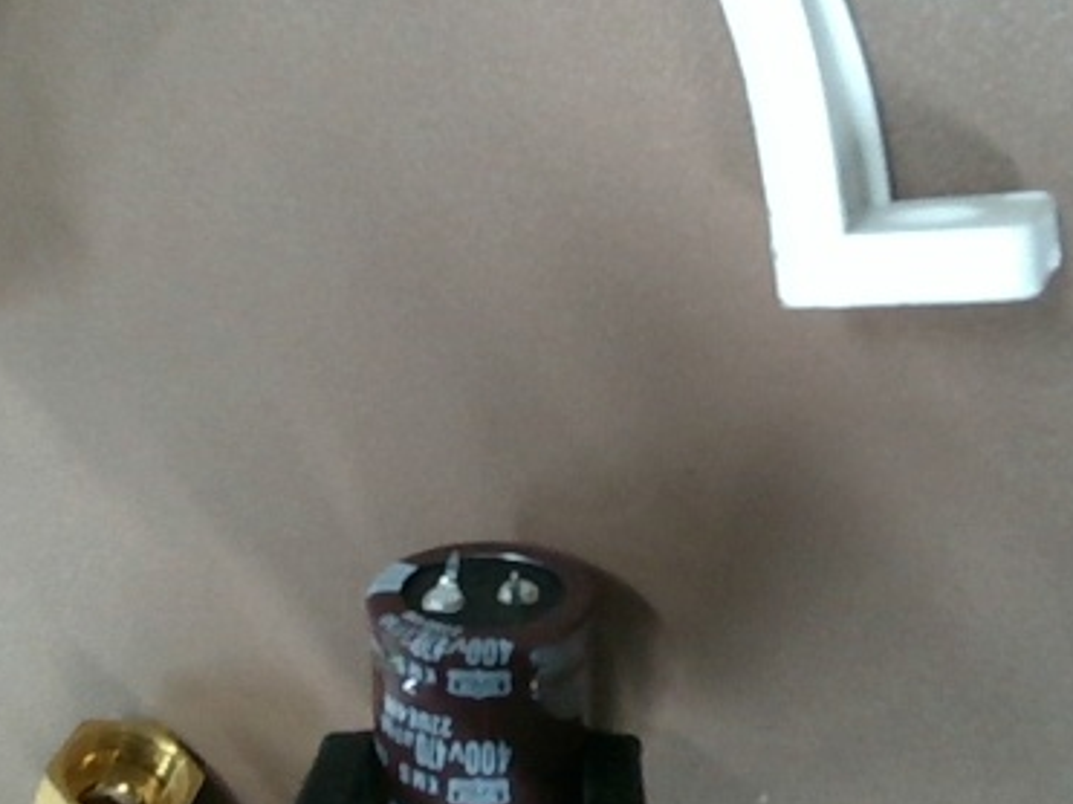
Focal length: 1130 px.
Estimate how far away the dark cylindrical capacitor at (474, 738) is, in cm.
14.3
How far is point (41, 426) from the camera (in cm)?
19.2
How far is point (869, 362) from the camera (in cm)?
14.0
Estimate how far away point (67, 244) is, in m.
0.18
